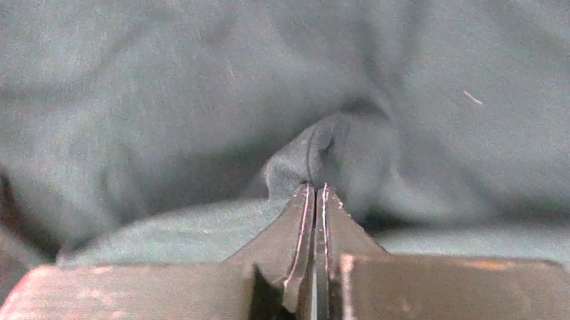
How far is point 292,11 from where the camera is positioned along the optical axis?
16.8 cm

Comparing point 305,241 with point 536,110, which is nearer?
point 305,241

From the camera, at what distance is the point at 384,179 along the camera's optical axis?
0.597ft

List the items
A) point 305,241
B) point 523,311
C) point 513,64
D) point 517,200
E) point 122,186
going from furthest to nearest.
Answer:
point 122,186
point 517,200
point 513,64
point 305,241
point 523,311

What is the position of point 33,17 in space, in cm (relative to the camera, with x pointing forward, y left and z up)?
(20.3, 12.7, 7.2)

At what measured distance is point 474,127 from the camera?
0.550ft

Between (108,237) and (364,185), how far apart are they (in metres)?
0.162

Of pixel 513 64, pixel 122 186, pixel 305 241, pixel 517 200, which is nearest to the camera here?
pixel 305 241

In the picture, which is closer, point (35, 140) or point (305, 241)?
point (305, 241)

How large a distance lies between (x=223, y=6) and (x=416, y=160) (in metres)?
0.113

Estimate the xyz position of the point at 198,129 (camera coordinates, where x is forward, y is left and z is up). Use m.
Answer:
(0.205, 0.044, 0.016)

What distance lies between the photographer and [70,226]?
9.94 inches

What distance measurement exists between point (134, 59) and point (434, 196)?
16.2cm

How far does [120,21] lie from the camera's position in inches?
7.53

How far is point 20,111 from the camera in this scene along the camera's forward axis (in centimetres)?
23.0

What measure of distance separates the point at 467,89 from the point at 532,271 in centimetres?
14.8

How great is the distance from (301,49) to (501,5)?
0.084 metres

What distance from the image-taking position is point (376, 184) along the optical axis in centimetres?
18.2

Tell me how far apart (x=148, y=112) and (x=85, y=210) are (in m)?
0.084

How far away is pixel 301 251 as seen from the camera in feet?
0.284

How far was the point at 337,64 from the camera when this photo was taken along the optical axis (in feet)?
0.565

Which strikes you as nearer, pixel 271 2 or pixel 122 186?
pixel 271 2

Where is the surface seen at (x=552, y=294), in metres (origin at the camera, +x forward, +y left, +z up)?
(0.031, -0.022, -0.011)
